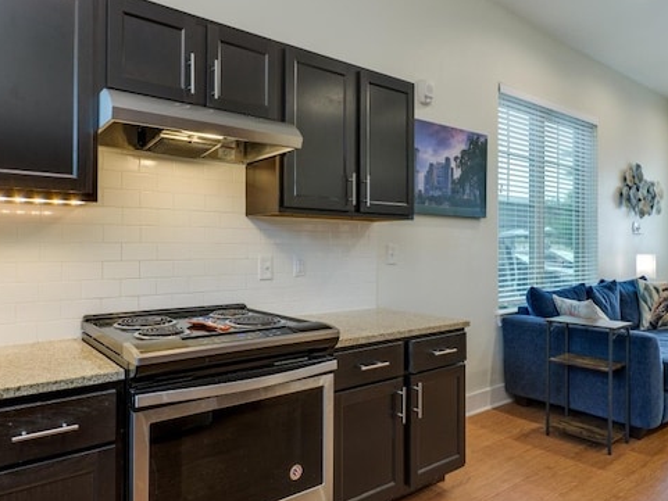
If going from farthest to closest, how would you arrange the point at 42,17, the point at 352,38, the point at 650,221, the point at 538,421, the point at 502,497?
the point at 650,221 → the point at 538,421 → the point at 352,38 → the point at 502,497 → the point at 42,17

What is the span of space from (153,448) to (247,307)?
3.39ft

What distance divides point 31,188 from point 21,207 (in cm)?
35

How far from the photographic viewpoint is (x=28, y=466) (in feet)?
4.71

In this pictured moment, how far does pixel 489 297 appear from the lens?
3859 millimetres

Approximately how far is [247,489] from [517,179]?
329 centimetres

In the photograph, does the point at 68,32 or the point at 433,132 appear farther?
the point at 433,132

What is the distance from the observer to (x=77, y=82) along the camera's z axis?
1.79 m

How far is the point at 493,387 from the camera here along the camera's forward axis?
3.90 metres

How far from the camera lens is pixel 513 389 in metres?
3.89

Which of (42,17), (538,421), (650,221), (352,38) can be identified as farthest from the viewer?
(650,221)

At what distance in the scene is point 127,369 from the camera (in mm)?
1599

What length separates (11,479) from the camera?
55.7 inches

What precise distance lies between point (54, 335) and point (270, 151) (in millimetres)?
1152

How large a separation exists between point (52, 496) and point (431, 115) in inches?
115

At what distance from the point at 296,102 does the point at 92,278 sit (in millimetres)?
1176

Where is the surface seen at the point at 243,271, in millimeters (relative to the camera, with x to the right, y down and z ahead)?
(-454, 105, 2592)

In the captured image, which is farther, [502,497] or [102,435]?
[502,497]

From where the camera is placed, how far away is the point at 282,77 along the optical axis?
232cm

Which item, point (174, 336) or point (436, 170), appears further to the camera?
point (436, 170)

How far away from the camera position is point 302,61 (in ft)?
7.79

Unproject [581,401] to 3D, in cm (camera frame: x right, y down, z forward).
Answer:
(170, 104, 348)

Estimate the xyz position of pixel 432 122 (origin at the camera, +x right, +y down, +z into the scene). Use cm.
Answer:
(67, -87, 344)
